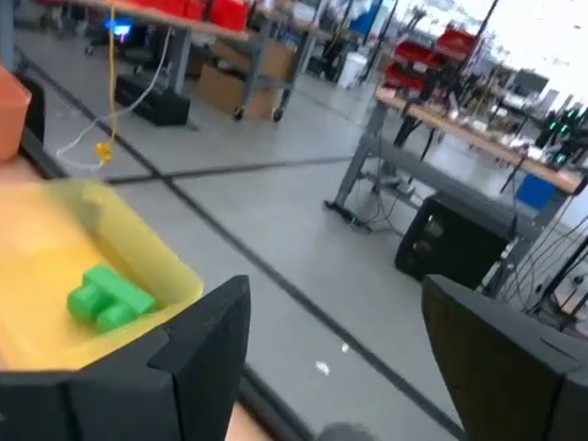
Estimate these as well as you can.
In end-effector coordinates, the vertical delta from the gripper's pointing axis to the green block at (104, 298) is 11.3 cm down.
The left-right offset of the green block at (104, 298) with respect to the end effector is 16.6 cm left.
